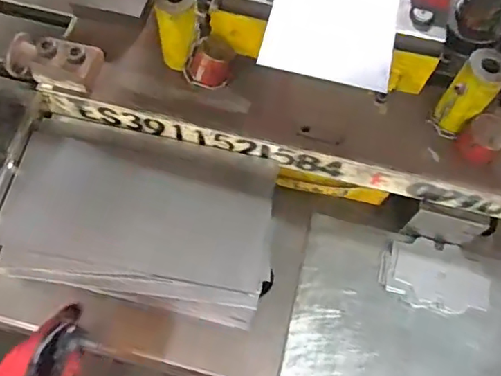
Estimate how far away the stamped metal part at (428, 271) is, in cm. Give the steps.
Edge pixels: (381, 263), (490, 290)
True span ~ 12.9 cm
Span in pixels = sqrt((490 - 381)**2 + (290 - 263)**2) = 112 px
Focal length ~ 530 px
Distance = focal length * true span / span in pixels = 530 * 12.9 / 112 = 61.0 cm
